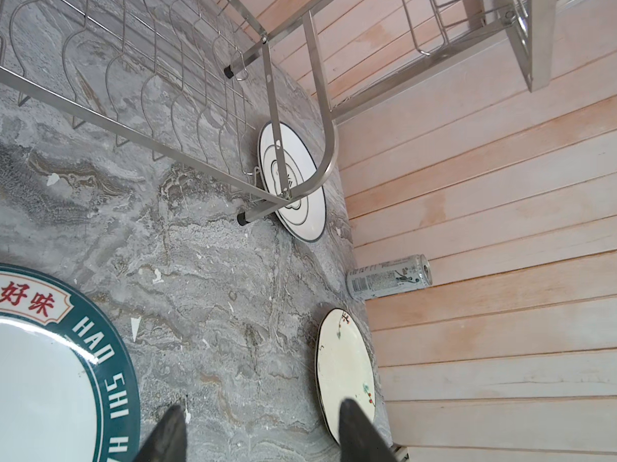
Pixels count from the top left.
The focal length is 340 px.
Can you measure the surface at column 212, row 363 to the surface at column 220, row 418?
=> 4.9 cm.
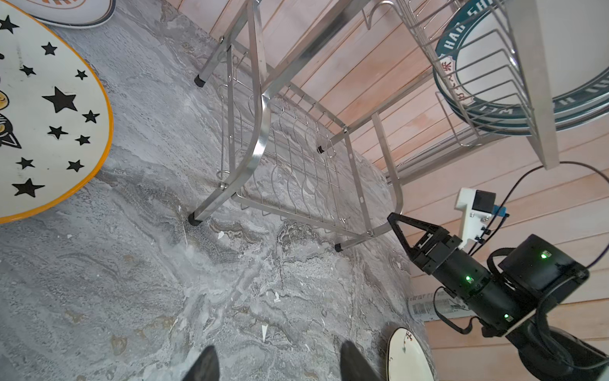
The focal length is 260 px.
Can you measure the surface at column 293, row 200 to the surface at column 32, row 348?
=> 37.7 cm.
